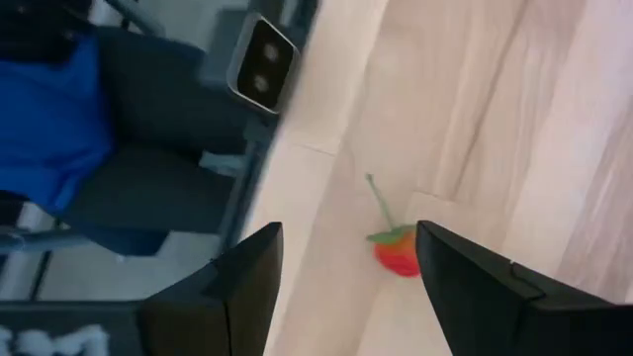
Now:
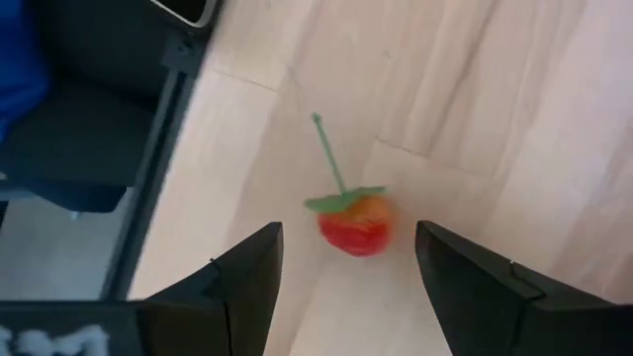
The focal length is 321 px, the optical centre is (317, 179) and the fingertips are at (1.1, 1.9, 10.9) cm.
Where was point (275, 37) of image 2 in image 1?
[331, 117]
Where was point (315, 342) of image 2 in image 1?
[375, 348]
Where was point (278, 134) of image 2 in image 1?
[338, 188]
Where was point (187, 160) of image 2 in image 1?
[264, 211]
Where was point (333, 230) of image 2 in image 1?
[386, 257]
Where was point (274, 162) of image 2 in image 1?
[336, 209]
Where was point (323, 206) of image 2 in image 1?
[378, 239]
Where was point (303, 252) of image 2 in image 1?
[363, 275]
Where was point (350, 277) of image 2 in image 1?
[400, 294]
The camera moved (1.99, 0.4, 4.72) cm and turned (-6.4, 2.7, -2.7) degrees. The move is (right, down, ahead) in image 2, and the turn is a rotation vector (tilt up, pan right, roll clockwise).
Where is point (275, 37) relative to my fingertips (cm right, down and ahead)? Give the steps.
Match in image 1: (331, 117)
Lens distortion: small
Without the rotation = (331, 117) rotated by (6.4, -2.7, 2.7) degrees = (320, 79)
Disparity in x = 320 − 275 = 45 px
Pixels from centre = 320 − 317 = 3 px
Depth = (focal length × move right − pixels from centre × move ahead) ÷ disparity = (321 × 1.99 − 3 × 4.72) ÷ 45 = (638.79 − 14.16) ÷ 45 = 624.63 ÷ 45 = 13.9 cm
Right of the camera = (x − centre x) × depth ÷ focal length = (275 − 317) × 13.9 ÷ 321 = -1.8 cm
Down from the camera = (y − centre y) × depth ÷ focal length = (37 − 179) × 13.9 ÷ 321 = -6.1 cm
Offset = (right, down, depth) − fingertips = (-1.8, -6.1, 13.9) − (1.1, 1.9, 10.9) = (-2.9, -8.0, 3.0) cm
Would closing now pinch that exact spot? no
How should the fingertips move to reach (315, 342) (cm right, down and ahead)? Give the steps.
Match in image 1: (375, 348)
Lens distortion: small
Without the rotation = (375, 348) rotated by (6.4, -2.7, 2.7) degrees = (350, 306)
Disparity in y = 306 − 342 = -36 px
Pixels from centre = 306 − 179 = 127 px
Depth = (focal length × move down − pixels from centre × move ahead) ÷ disparity = (321 × 0.4 − 127 × 4.72) ÷ (-36) = (128.4 − 599.44) ÷ (-36) = -471.04 ÷ (-36) = 13.1 cm
Right of the camera = (x − centre x) × depth ÷ focal length = (315 − 317) × 13.1 ÷ 321 = -0.1 cm
Down from the camera = (y − centre y) × depth ÷ focal length = (342 − 179) × 13.1 ÷ 321 = 6.7 cm
Offset = (right, down, depth) − fingertips = (-0.1, 6.7, 13.1) − (1.1, 1.9, 10.9) = (-1.2, 4.8, 2.2) cm
Would closing now pinch that exact spot? no
